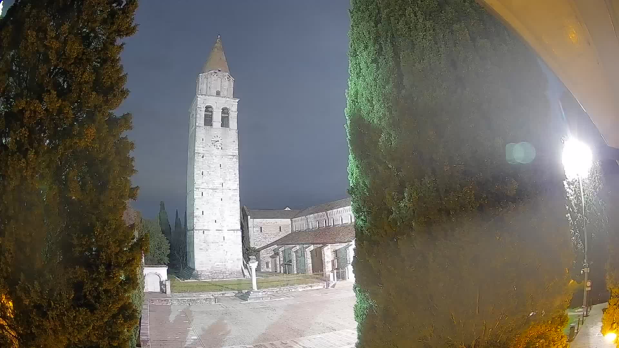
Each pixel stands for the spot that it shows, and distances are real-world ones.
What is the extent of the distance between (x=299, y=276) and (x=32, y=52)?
24768 millimetres

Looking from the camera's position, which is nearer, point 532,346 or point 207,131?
point 532,346

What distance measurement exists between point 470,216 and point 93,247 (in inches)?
146

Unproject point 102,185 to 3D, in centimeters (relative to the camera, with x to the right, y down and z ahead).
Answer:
(-204, 11, 345)

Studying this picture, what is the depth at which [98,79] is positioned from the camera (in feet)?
11.8

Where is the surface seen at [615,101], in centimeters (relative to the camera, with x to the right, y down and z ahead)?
(301, -71, 344)

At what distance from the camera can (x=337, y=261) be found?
1011 inches

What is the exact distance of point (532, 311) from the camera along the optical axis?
3.62 m

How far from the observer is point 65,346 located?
323 centimetres

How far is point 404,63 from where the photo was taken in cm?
402

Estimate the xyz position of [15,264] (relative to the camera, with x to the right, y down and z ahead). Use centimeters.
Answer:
(-272, 84, 323)

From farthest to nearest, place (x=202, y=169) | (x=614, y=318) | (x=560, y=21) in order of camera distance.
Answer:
1. (x=202, y=169)
2. (x=614, y=318)
3. (x=560, y=21)

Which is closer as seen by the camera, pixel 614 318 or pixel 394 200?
pixel 394 200

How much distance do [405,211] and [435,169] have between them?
55 cm

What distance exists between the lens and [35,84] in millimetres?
3455

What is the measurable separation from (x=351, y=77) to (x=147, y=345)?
8.59m

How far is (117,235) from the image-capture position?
11.1 ft

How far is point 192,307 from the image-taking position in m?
15.8

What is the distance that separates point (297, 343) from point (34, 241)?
7986mm

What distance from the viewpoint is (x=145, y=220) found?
97.0 feet

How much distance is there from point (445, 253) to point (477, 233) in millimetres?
364

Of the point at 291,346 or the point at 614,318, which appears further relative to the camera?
the point at 291,346

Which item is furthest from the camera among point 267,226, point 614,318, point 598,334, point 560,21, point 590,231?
point 267,226
